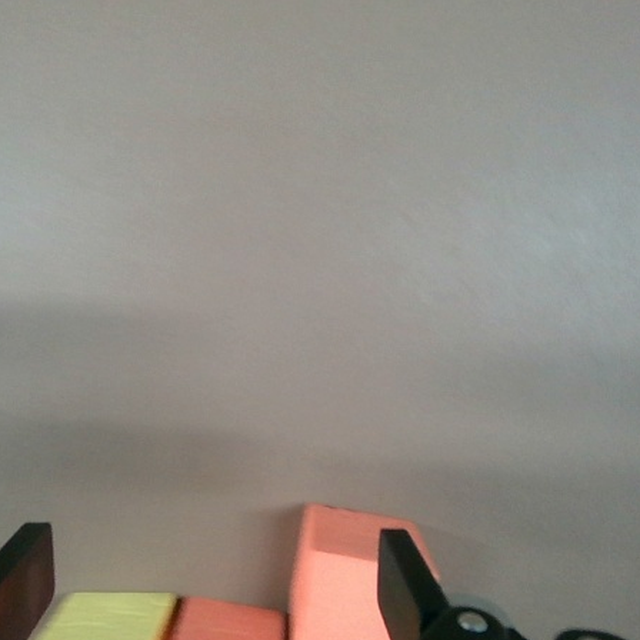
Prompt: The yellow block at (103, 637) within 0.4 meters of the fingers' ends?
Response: Yep.

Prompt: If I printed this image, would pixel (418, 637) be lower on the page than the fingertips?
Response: Yep.

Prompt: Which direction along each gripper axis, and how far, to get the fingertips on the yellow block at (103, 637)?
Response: Left: 0.070 meters, down: 0.105 meters and forward: 0.123 meters.

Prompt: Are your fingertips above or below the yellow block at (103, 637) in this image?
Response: Above.

